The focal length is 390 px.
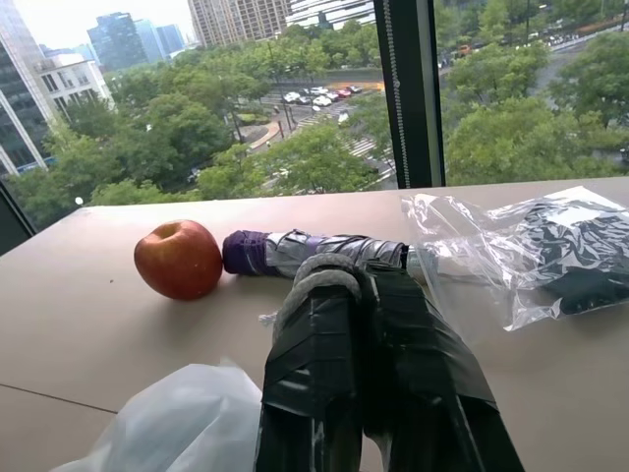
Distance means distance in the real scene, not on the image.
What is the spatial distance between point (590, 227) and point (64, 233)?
0.795 metres

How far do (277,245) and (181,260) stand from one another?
9.8 cm

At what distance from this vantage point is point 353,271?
8.6 centimetres

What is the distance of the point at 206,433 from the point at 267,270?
20.2cm

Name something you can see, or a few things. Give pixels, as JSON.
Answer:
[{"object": "clear plastic pouch", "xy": [536, 247]}]

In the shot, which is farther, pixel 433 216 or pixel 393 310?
pixel 433 216

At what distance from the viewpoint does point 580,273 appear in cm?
27.0

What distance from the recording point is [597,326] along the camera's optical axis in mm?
261

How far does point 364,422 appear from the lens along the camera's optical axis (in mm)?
67

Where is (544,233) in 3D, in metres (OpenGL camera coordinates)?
(0.194, 0.002, -0.313)

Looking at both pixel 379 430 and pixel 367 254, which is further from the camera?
pixel 367 254

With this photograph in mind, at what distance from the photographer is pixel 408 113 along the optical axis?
62.7 centimetres

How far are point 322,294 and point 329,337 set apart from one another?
12 mm

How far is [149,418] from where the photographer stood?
8.69 inches

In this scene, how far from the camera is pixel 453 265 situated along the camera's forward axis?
310mm

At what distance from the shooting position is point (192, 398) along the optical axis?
8.99 inches

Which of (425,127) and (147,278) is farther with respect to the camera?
(425,127)

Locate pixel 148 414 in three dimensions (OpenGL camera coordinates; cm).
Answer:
(-9.1, -10.3, -22.3)
